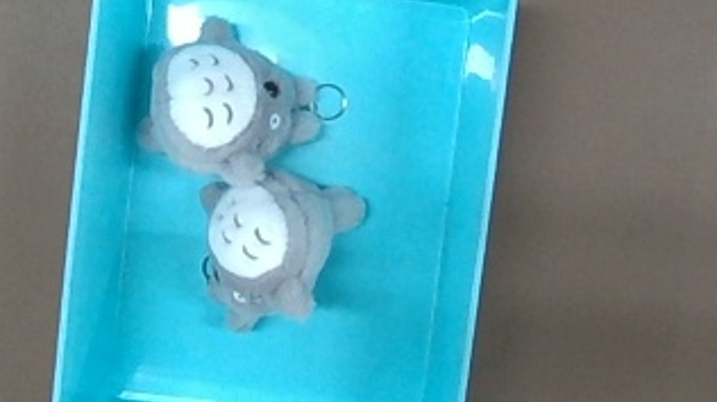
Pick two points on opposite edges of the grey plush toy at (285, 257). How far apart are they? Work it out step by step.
Actual size ≈ 9.1 cm
Edge pixels: (283, 173), (288, 316)
Size in pixels = √((288 − 283)² + (316 − 173)²) = 143 px
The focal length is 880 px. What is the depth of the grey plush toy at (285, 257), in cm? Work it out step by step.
Depth = focal length × actual size ÷ size in pixels = 880 × 9.1 ÷ 143 = 56.0 cm
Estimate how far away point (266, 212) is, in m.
0.540
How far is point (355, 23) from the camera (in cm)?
60.8
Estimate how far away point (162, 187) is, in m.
0.610
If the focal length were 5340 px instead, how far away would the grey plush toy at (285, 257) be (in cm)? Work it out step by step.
Depth = focal length × actual size ÷ size in pixels = 5340 × 9.1 ÷ 143 = 339.8 cm
